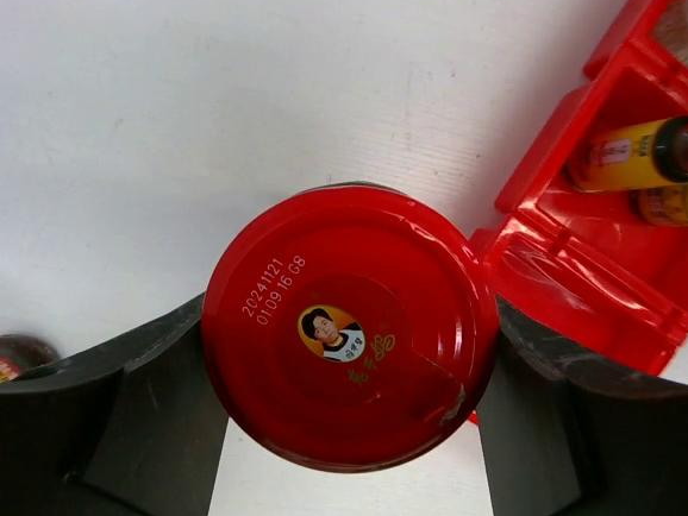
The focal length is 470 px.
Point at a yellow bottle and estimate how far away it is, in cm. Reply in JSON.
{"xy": [673, 150], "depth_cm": 24.3}
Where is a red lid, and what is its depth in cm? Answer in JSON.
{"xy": [350, 316], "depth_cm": 10.1}
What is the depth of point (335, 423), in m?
0.104
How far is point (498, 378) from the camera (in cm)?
10.5
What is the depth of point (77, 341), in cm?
33.9
